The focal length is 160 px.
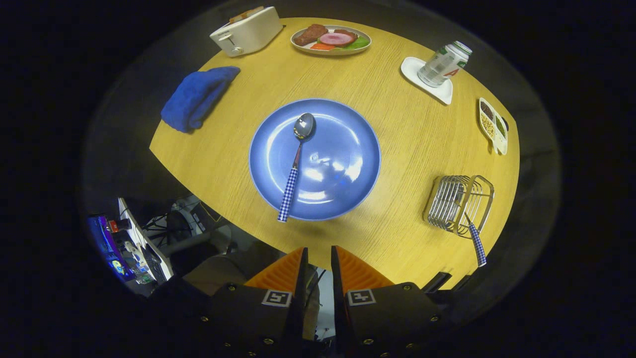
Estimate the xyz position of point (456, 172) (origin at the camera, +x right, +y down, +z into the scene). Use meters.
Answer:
(0.276, -0.031, 0.250)

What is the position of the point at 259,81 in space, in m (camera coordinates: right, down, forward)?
(-0.135, -0.260, 0.265)

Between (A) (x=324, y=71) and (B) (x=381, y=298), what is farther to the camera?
(A) (x=324, y=71)

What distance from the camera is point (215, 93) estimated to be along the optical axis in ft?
0.785

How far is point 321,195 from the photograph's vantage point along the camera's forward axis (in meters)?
0.256

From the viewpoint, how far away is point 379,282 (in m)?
0.081

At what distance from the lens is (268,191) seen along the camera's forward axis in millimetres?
247

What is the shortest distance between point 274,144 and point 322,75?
0.194 meters

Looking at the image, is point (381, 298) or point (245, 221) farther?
point (245, 221)

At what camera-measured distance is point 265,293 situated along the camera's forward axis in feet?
0.212

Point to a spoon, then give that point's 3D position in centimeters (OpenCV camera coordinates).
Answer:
[296,164], at (-3.8, -3.8, 24.8)

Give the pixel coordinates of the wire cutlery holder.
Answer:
(459,203)

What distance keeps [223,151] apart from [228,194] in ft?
0.316

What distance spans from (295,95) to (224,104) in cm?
16.7

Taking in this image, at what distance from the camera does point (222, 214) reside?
27.7 cm

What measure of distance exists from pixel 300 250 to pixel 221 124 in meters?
0.317

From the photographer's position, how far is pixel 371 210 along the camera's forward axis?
0.856 ft

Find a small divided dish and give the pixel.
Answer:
(493, 125)

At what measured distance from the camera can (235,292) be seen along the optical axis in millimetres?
60

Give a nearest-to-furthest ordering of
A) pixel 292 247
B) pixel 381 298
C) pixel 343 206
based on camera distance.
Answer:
pixel 381 298 → pixel 343 206 → pixel 292 247

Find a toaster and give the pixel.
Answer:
[246,31]

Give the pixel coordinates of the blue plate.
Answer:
[348, 149]

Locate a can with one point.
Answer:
(443, 63)
